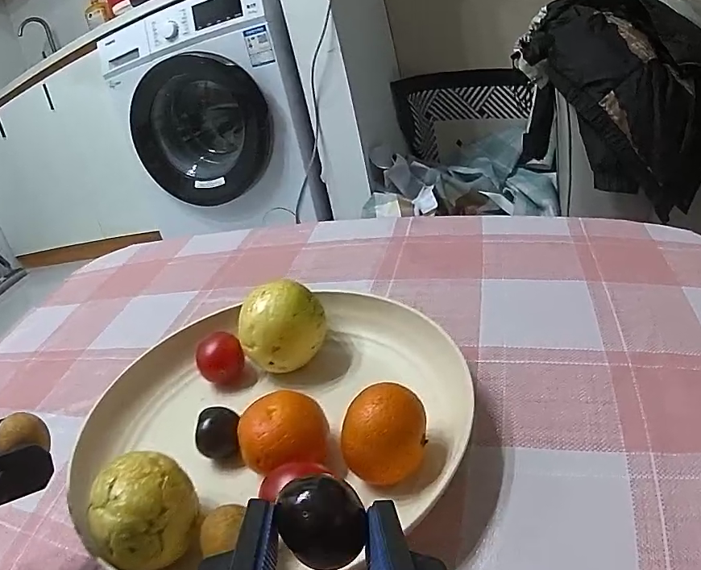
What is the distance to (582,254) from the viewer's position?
1.104 feet

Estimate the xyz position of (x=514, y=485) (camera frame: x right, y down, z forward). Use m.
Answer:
(0.068, 0.079, 0.181)

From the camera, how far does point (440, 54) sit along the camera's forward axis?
1.56 m

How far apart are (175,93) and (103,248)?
82.6 cm

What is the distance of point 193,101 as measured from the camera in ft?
4.68

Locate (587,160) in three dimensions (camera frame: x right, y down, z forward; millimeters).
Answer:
(451, -259, 858)

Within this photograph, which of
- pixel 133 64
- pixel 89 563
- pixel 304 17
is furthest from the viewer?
pixel 133 64

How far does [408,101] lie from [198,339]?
1526 mm

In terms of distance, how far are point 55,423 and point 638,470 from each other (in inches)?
13.26

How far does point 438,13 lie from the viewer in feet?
4.87

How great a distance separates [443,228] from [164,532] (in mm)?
323

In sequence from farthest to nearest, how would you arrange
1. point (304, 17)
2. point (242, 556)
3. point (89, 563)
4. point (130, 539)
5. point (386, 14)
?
point (386, 14)
point (304, 17)
point (89, 563)
point (130, 539)
point (242, 556)

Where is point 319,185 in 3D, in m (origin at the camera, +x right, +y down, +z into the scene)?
(-0.083, -0.284, 1.372)

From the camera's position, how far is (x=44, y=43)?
6.236ft

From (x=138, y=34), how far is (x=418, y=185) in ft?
3.03

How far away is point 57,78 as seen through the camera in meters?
1.47

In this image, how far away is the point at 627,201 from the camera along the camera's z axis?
84.1cm

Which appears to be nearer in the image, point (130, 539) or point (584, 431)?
point (130, 539)

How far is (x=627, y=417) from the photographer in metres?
0.20

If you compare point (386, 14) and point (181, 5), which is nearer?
point (181, 5)

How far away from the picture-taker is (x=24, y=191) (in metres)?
1.82

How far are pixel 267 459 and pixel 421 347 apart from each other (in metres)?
0.10

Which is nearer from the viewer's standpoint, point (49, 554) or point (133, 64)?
point (49, 554)
